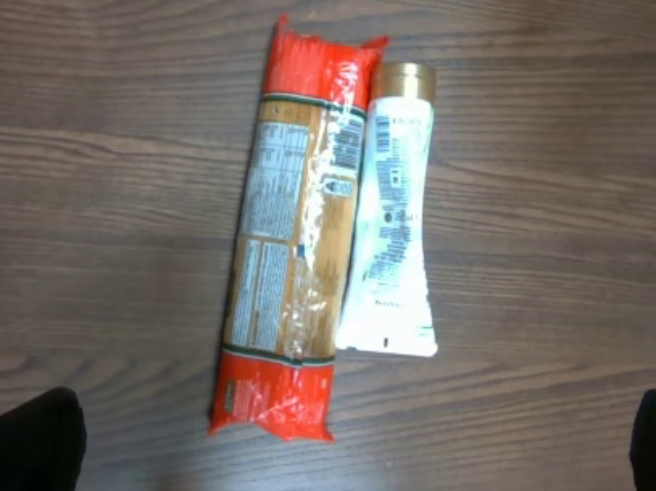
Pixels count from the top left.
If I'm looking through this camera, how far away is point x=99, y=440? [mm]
387
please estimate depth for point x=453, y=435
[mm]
424
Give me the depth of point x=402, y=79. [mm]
362
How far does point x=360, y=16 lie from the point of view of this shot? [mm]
403
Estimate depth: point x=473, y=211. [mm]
421
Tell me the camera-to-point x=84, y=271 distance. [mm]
382
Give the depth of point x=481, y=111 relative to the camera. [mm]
419
